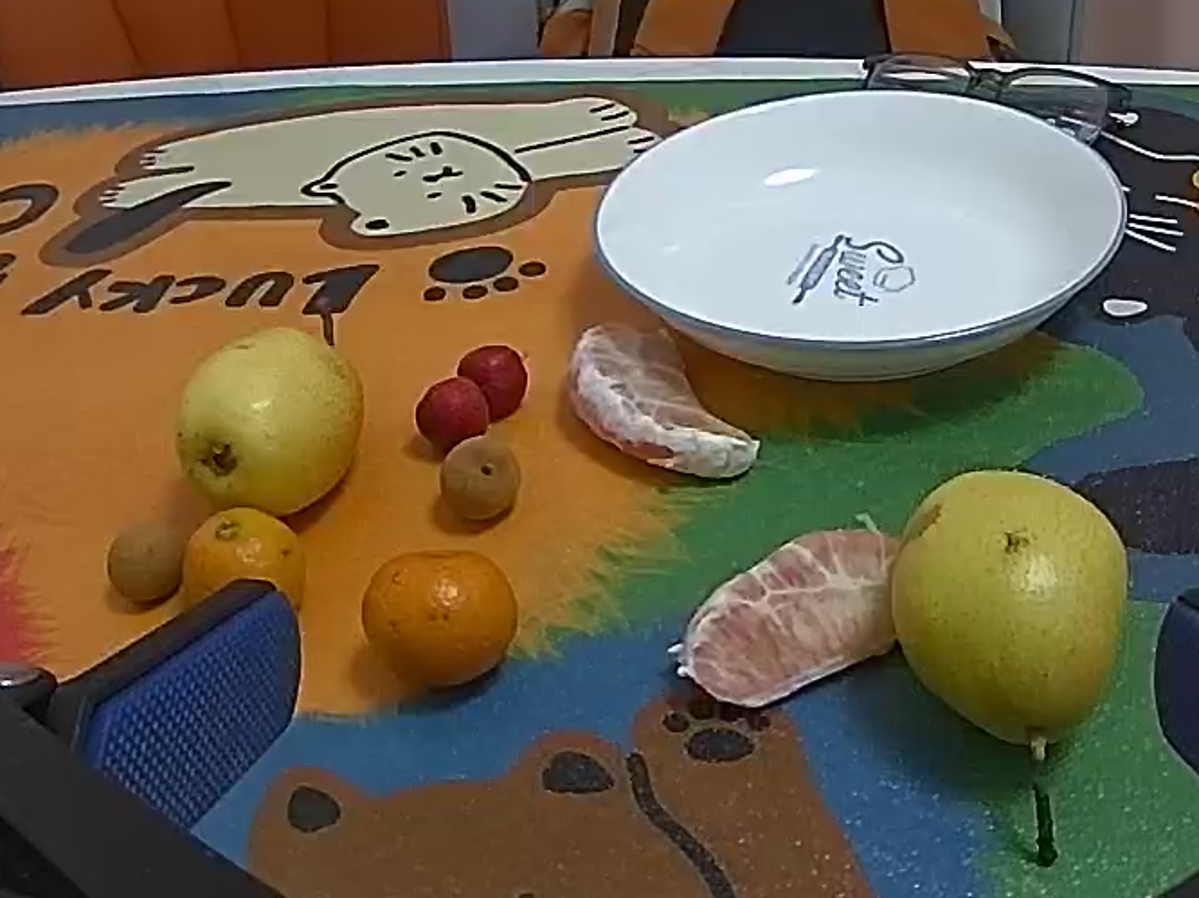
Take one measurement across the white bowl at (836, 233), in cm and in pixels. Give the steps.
Actual size ≈ 20.1 cm
Edge pixels: (596, 234), (1120, 234)
Size in pixels = 1120 − 596 = 524 px
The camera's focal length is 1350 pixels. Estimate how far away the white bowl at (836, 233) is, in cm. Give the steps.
Depth = focal length × actual size / size in pixels = 1350 × 20.1 / 524 = 51.8 cm
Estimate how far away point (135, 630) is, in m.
0.40
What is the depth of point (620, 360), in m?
0.48
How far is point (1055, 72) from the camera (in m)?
0.71
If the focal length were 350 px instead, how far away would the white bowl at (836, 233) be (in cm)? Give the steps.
Depth = focal length × actual size / size in pixels = 350 × 20.1 / 524 = 13.4 cm
